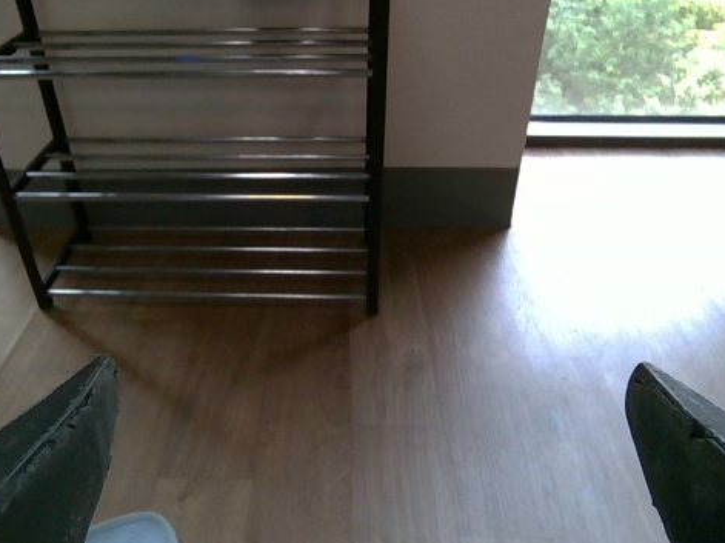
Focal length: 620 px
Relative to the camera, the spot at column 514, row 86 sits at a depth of 95 cm.
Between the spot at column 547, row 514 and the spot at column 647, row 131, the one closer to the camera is the spot at column 547, row 514.
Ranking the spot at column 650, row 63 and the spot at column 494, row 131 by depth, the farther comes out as the spot at column 650, row 63.
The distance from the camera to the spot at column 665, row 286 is 99 cm.
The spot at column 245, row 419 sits 74 cm from the camera.
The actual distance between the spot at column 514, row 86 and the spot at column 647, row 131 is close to 58 cm.
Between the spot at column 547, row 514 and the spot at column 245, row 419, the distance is 35 cm.
